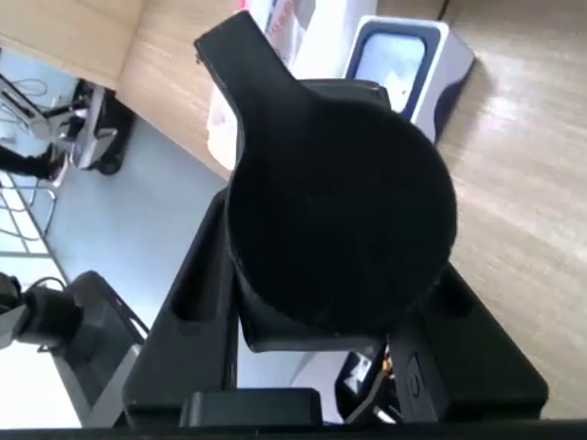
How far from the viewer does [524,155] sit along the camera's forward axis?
33.0 cm

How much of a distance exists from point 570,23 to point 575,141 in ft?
0.312

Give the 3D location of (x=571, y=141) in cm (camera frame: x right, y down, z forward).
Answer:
(20.9, -5.9, 31.2)

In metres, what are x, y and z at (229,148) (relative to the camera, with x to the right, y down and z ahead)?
(-0.078, -0.086, 0.477)

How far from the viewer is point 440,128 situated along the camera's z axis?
37.4 cm

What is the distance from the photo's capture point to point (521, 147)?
33.2 centimetres

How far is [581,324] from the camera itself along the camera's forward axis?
0.297m

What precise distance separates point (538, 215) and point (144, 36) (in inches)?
30.38

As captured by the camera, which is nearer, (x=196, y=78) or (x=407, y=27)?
(x=407, y=27)

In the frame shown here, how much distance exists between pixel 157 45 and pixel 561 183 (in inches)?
27.80

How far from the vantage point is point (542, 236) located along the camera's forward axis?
316mm

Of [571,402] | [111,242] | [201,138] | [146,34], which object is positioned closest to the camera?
[571,402]

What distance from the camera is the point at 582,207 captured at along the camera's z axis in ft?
0.995

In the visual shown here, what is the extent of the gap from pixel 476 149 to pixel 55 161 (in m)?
2.953

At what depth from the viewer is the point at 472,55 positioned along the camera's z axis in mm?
363

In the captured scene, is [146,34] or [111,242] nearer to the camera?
[146,34]

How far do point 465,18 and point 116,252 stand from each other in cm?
220.1

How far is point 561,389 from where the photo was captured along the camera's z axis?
0.299 metres

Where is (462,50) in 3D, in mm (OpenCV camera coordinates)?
(145, -146, 350)

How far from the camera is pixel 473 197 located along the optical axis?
13.79 inches

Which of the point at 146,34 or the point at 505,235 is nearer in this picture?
the point at 505,235

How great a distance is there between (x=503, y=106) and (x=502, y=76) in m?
0.028

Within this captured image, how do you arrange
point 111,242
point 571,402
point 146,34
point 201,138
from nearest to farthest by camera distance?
point 571,402 < point 201,138 < point 146,34 < point 111,242
